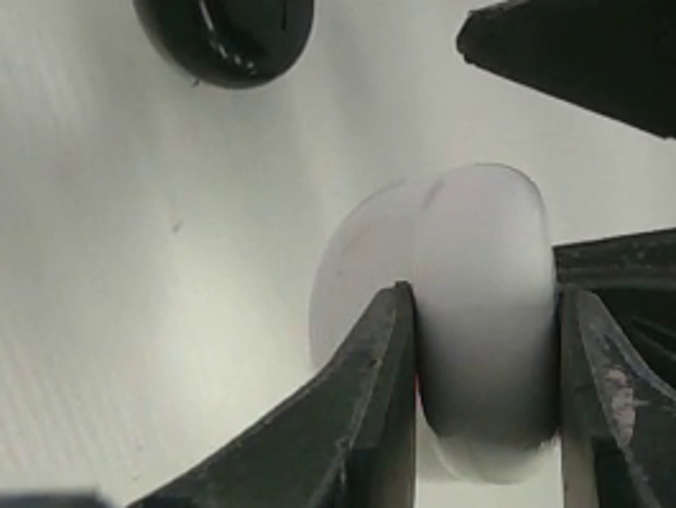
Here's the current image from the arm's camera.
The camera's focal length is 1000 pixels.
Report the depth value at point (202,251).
about 25.4cm
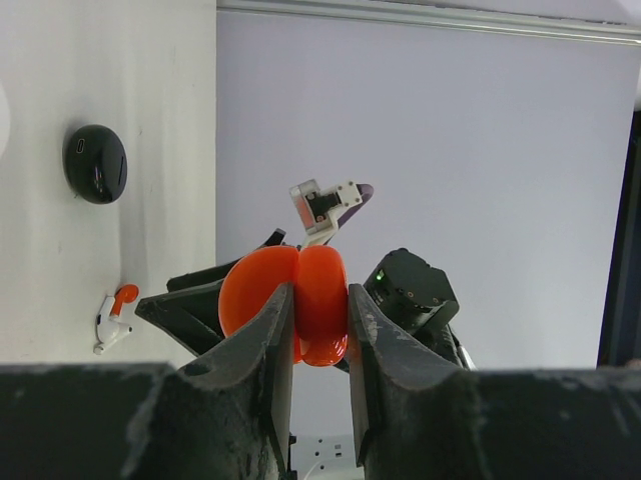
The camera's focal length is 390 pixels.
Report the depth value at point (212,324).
about 30.9cm
